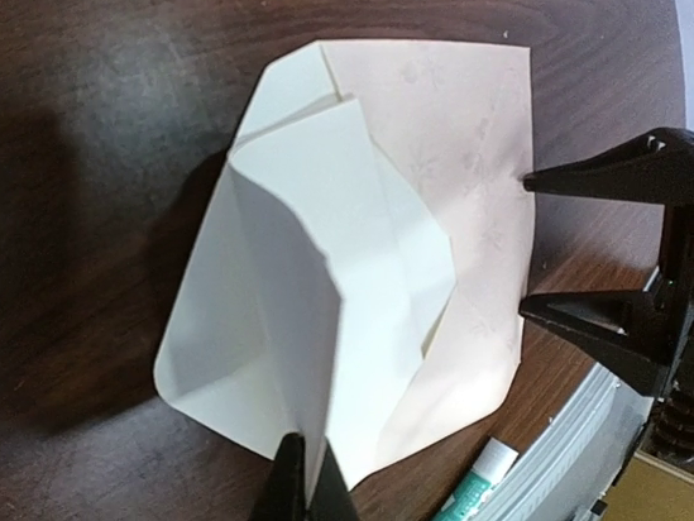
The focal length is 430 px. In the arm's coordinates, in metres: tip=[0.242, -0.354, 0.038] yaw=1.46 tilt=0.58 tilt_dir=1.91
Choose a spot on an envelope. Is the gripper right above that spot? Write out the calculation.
Envelope: pixel (392, 139)
Spot straight below the gripper: (249, 392)
Error right in the image ≈ 0.050 m
Error up in the image ≈ 0.074 m
Image right, in the arm's axes = (cos(yaw), sin(yaw)) = (cos(1.46), sin(1.46)) = (0.111, 0.994)
Image up, in the arm's axes = (-sin(yaw), cos(yaw)) = (-0.994, 0.111)
Move = error right × image right + error up × image up = 0.050 × (0.111, 0.994) + 0.074 × (-0.994, 0.111) = (-0.068, 0.058) m
Goal = tip + move = (0.242, -0.354) + (-0.068, 0.058) = (0.174, -0.296) m
Length of the move = √((-0.068)² + 0.058²) = 0.089 m
Lined up (within 0.02 m)? 0.089 ≥ 0.02, so no
